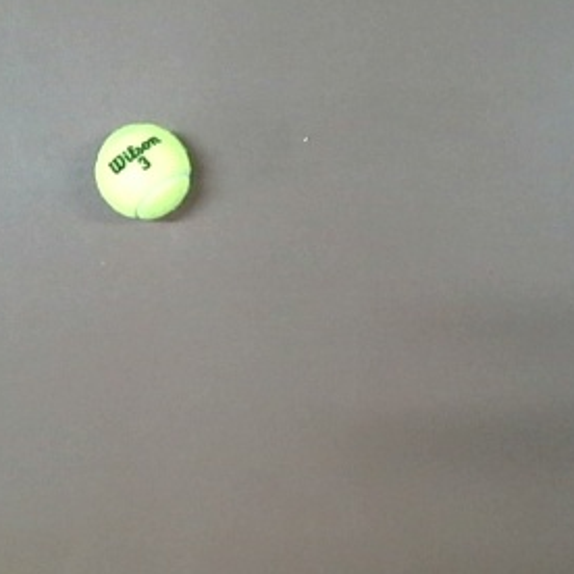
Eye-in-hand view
I'd like to know the width of the printed tennis ball at (x=142, y=169).
Answer: 6.7 centimetres
Compute the depth of the printed tennis ball at (x=142, y=169) in camera coordinates.
Answer: 56.8 centimetres
